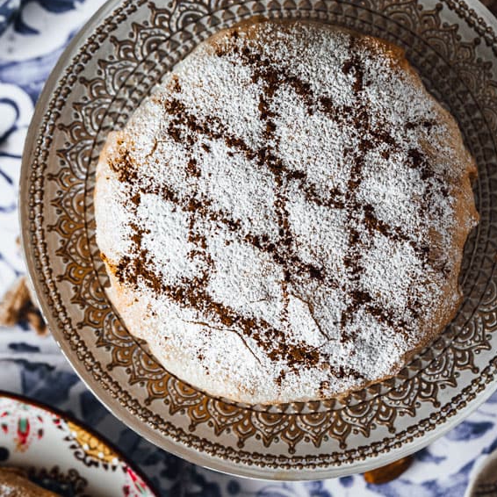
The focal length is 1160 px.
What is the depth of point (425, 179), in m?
0.531
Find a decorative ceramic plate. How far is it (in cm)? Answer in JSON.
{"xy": [446, 73], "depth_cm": 56.2}
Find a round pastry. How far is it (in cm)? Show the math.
Location: (284, 213)
Endpoints: (187, 382), (385, 42)
Apparent size = √((385 - 187)² + (382 - 42)²) = 393 px
Physical size ≈ 18.1 cm
Distance from the camera = focal length × physical size / apparent size = 1160 × 18.1 / 393 = 53.4 cm
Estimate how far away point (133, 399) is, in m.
0.560
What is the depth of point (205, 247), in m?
0.533
